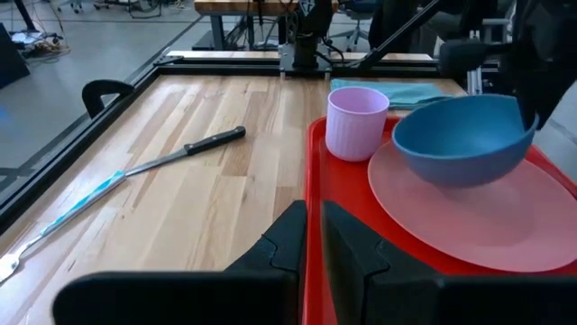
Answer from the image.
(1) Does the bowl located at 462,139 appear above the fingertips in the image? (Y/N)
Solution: Y.
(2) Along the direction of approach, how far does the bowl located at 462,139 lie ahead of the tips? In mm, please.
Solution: The forward distance from the fingertips along the tool axis to the bowl located at 462,139 is 291 mm.
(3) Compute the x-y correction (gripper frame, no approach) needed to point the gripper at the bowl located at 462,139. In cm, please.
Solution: In the tool frame, pointing the fingers straight at the bowl located at 462,139 calls for a shift of 22.5 cm to the right and 4.8 cm down.
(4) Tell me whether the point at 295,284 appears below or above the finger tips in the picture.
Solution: The point at 295,284 appears below the finger tips in the picture.
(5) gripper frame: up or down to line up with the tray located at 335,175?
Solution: For pointing at the tray located at 335,175, the required vertical shift in gripper coordinates is down.
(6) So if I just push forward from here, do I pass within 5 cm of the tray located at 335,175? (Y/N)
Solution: N.
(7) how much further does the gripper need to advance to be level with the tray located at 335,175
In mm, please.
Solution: The remaining forward travel before the fingers are even with the tray located at 335,175 is 298 mm.
